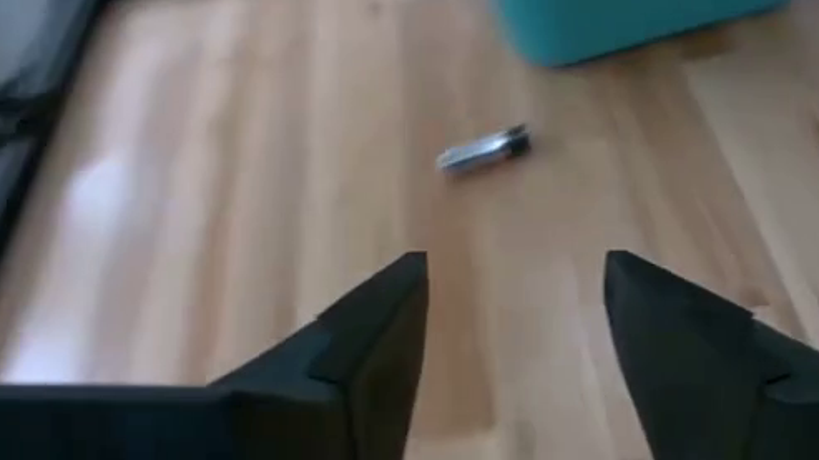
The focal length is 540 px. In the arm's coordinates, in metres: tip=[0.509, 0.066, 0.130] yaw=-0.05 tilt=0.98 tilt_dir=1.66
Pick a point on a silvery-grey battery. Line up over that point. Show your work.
Silvery-grey battery: pixel (507, 145)
Spot straight below the gripper: (572, 418)
Gap right in the image: about -0.019 m
Gap up in the image: about 0.137 m
Image right, in the arm's axes = (cos(yaw), sin(yaw)) = (cos(-0.05), sin(-0.05)) = (0.999, -0.050)
Image up, in the arm's axes = (-sin(yaw), cos(yaw)) = (0.050, 0.999)
Move = gap right * image right + gap up * image up = -0.019 * (0.999, -0.050) + 0.137 * (0.050, 0.999) = (-0.012, 0.138) m
New position = tip + move = (0.509, 0.066) + (-0.012, 0.138) = (0.497, 0.204) m
Distance to move = sqrt((-0.012)^2 + 0.138^2) = 0.139 m
Lined up already (within 0.02 m)? 0.139 >= 0.02, so no
